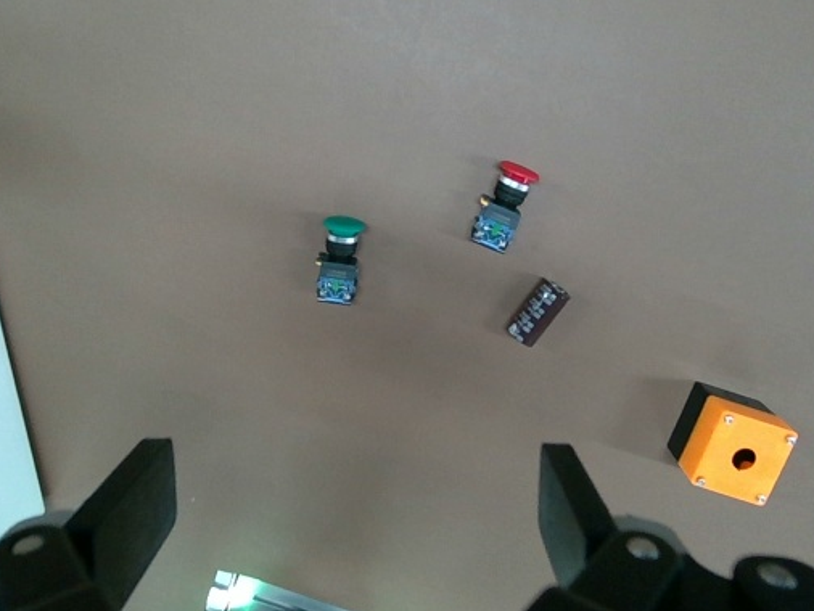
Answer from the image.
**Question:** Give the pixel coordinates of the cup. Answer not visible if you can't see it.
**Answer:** not visible

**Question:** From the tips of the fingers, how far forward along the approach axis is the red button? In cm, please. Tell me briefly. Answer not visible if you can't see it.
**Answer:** Still 40.9 cm.

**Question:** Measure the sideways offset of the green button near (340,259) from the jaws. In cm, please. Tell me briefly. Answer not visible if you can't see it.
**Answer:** Around 4.5 cm left.

